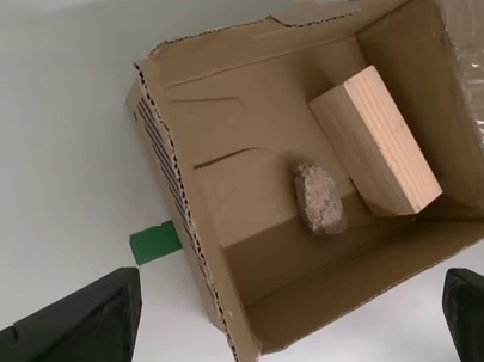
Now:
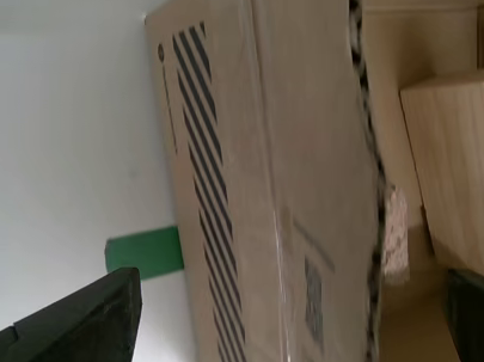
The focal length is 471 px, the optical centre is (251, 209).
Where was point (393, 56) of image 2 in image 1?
[297, 81]
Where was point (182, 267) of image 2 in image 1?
[181, 246]
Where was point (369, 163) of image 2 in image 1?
[160, 129]
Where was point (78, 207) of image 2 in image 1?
[108, 218]
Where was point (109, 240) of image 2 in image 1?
[131, 235]
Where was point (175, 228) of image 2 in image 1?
[171, 222]
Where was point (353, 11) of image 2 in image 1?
[141, 85]
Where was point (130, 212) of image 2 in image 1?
[140, 215]
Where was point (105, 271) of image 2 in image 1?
[132, 255]
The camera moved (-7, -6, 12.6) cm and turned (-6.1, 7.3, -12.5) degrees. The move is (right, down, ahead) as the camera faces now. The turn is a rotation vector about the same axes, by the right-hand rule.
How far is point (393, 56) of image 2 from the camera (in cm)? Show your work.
Same point in image 1: (297, 81)
Lens distortion: small
With the camera's turn undone = (297, 81) rotated by (6.1, -7.3, 12.5) degrees = (271, 34)
Shift in x = 271 − 393 = -122 px
Pixels from centre = 271 − 251 = 20 px
Depth = (focal length × move right − pixels from centre × move ahead) / shift = (471 × (-7) − 20 × 12.6) / (-122) = (-3297 − 252) / (-122) = -3549 / (-122) = 29.1 cm
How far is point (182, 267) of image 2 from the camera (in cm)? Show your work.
Same point in image 1: (181, 246)
Lens distortion: small
With the camera's turn undone = (181, 246) rotated by (6.1, -7.3, 12.5) degrees = (118, 173)
Shift in y = 173 − 267 = -94 px
Pixels from centre = 173 − 209 = -36 px
Depth = (focal length × move down − pixels from centre × move ahead) / shift = (471 × (-6) − (-36) × 12.6) / (-94) = (-2826 − (-453.6)) / (-94) = -2372.4 / (-94) = 25.2 cm
